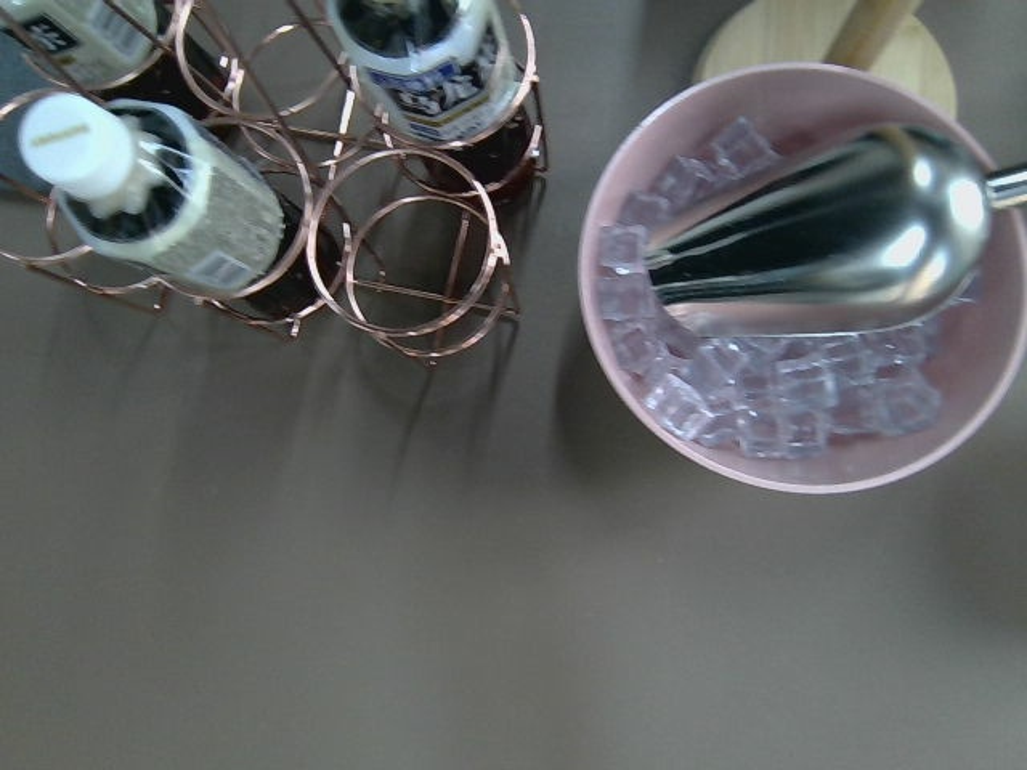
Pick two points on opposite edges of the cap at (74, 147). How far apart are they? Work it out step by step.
Physical size ≈ 2.9 cm
Opposite edges: (54, 183), (99, 107)
Apparent size = √((99 − 54)² + (183 − 107)²) = 88 px
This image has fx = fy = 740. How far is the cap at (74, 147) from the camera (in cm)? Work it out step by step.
Distance = focal length × physical size / apparent size = 740 × 2.9 / 88 = 24.4 cm
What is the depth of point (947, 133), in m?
0.33
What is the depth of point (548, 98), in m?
0.46
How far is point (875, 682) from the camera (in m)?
0.40
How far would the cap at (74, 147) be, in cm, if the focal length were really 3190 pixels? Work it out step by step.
Distance = focal length × physical size / apparent size = 3190 × 2.9 / 88 = 105.1 cm
